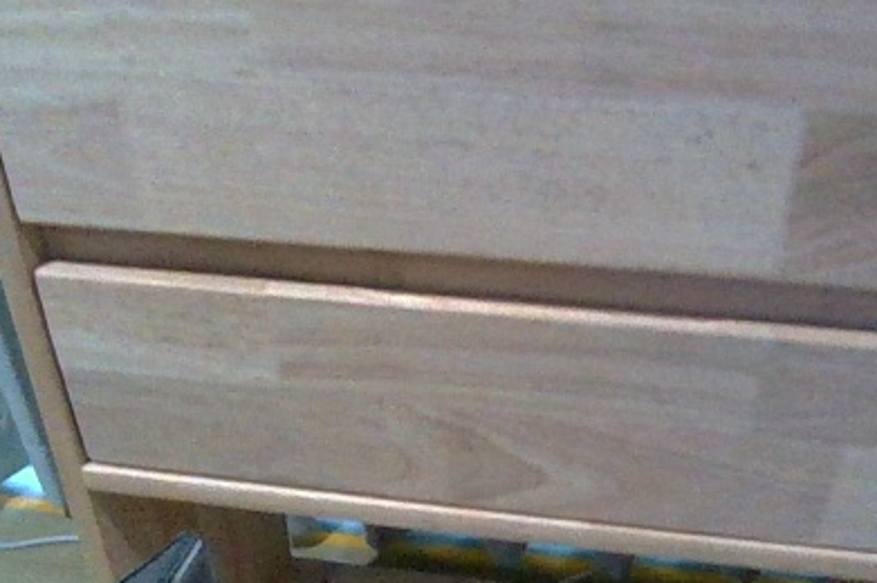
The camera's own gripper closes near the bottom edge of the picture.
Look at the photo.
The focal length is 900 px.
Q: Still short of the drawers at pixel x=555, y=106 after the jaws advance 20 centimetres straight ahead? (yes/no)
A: Yes.
